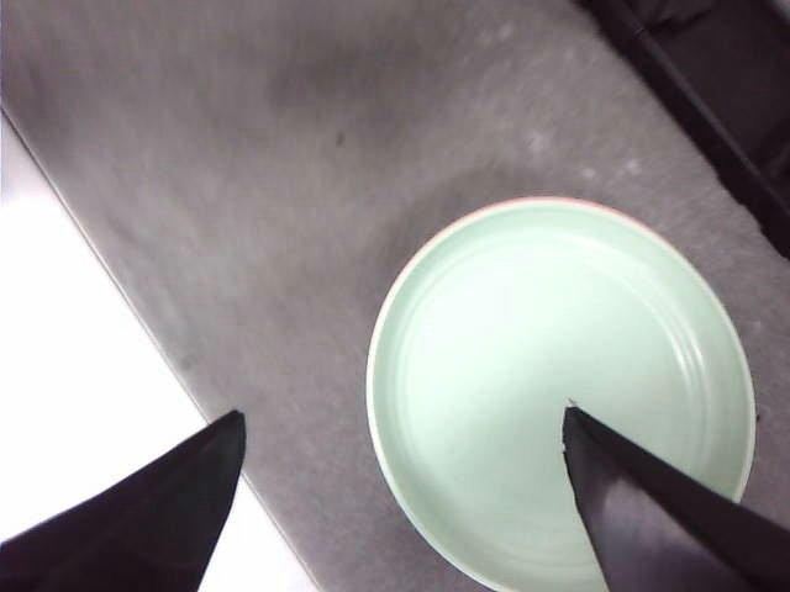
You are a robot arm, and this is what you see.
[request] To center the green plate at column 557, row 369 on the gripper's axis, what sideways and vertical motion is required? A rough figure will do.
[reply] 9 centimetres to the right / 8 centimetres down.
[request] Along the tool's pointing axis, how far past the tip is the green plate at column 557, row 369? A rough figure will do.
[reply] Approx. 17 centimetres.
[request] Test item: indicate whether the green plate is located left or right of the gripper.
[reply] Right.
